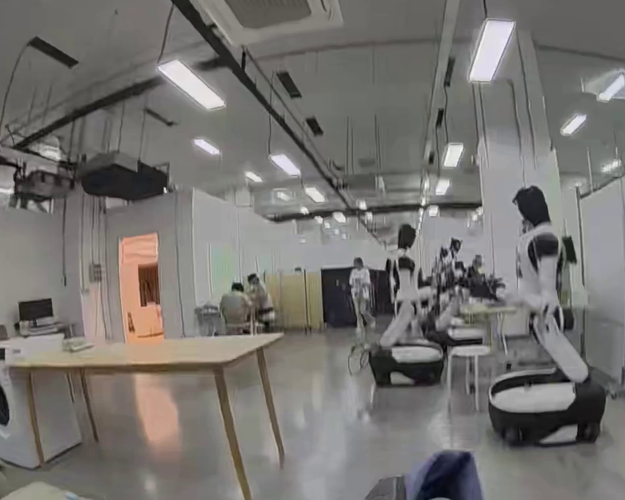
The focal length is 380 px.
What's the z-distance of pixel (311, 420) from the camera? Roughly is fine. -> That's 2.7 m.
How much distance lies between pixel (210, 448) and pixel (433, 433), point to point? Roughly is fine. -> About 1.6 m apart.
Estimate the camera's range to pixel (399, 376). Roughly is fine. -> Approximately 3.3 m.
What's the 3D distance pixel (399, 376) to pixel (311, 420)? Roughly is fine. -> Best guess: 1.0 m.
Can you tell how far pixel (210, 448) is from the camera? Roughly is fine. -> Looks like 2.3 m.
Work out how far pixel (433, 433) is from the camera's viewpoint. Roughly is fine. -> The depth is 2.1 m.
